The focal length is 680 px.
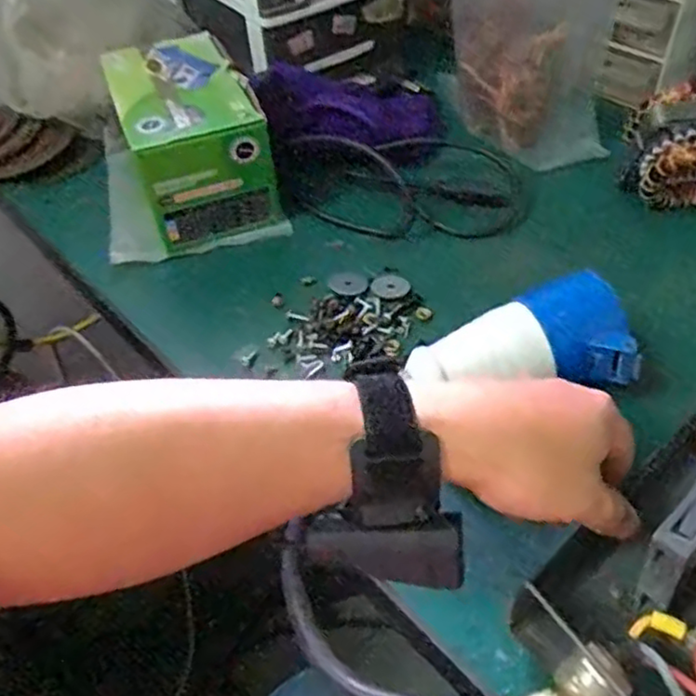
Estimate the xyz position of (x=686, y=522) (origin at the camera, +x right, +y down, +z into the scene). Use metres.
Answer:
(0.144, 0.074, 0.284)

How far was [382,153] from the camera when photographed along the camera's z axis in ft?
1.85

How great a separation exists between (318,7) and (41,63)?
25.7cm

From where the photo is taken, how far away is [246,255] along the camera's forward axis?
563 millimetres

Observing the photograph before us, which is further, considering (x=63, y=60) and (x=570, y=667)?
(x=63, y=60)

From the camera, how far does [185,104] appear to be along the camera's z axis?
53.2 cm

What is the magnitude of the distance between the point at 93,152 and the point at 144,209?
0.20 metres

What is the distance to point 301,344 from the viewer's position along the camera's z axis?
48.4cm

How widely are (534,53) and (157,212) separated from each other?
0.35 m

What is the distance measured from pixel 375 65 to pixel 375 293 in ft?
1.05

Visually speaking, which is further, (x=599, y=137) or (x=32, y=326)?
(x=32, y=326)

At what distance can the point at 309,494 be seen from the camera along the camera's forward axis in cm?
28.2

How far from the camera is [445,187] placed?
55.7 centimetres

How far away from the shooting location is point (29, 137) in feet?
2.13

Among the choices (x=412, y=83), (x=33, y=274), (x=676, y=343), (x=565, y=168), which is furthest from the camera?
(x=33, y=274)

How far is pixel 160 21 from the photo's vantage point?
0.65 m

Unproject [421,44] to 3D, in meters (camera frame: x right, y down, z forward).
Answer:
(0.079, -0.324, 0.713)

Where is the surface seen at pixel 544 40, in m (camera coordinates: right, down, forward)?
(0.171, -0.267, 0.576)

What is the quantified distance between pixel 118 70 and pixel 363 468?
17.65 inches

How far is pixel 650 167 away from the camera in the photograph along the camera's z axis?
1.738 ft

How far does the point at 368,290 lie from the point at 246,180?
5.18 inches

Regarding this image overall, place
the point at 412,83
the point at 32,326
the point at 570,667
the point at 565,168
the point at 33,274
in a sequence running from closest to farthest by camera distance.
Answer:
the point at 570,667 < the point at 565,168 < the point at 412,83 < the point at 33,274 < the point at 32,326
